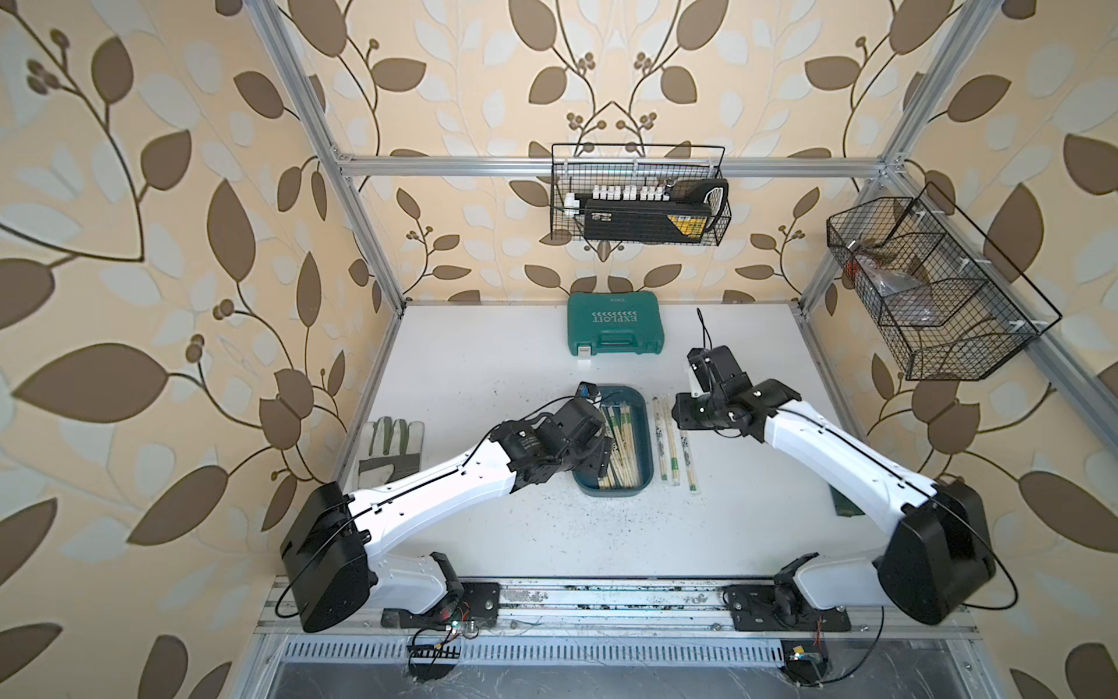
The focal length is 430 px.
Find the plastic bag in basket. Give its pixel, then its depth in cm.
(905, 297), 71.2 cm
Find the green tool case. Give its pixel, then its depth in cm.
(599, 322), 111.7 cm
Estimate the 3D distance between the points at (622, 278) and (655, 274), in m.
0.09
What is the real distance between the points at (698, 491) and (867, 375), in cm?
51.0
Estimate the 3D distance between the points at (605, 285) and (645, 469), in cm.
54.2
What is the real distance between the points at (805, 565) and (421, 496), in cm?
58.1
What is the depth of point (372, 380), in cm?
113.1
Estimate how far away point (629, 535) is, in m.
0.84
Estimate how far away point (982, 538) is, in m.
0.43
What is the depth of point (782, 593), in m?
0.66
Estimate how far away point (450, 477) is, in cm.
49.1
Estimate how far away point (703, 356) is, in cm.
66.9
